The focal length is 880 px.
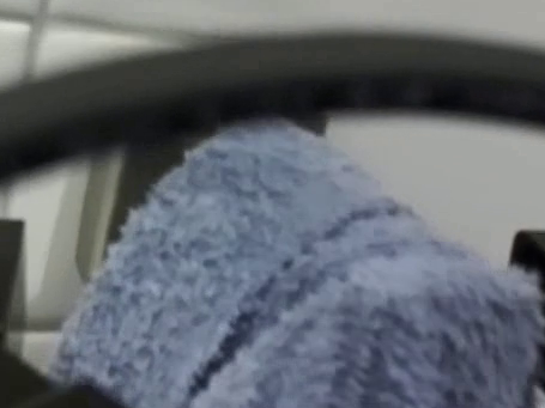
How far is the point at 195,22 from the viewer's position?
19.7 cm

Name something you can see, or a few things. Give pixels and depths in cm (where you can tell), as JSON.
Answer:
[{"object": "metal hook", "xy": [102, 215], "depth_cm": 20.8}, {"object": "blue-grey towel", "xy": [284, 312]}, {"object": "black cable", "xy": [357, 72]}]

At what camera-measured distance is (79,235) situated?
0.214 meters

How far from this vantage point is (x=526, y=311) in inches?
5.99

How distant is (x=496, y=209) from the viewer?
26.6 centimetres

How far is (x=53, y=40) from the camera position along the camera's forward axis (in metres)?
0.184

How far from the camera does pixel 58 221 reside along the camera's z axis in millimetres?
210

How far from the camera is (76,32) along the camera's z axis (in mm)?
185
